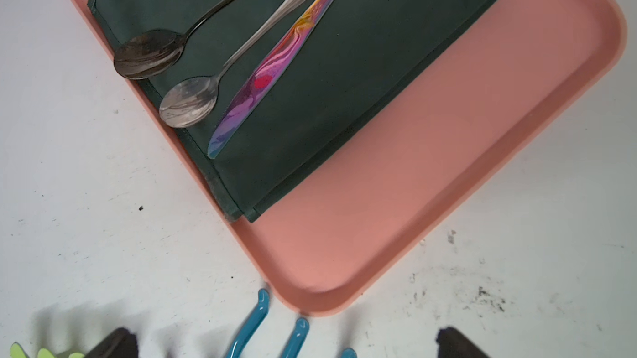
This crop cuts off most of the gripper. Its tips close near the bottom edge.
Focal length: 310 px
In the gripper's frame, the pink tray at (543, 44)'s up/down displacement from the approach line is 66 mm up.
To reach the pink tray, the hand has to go right.
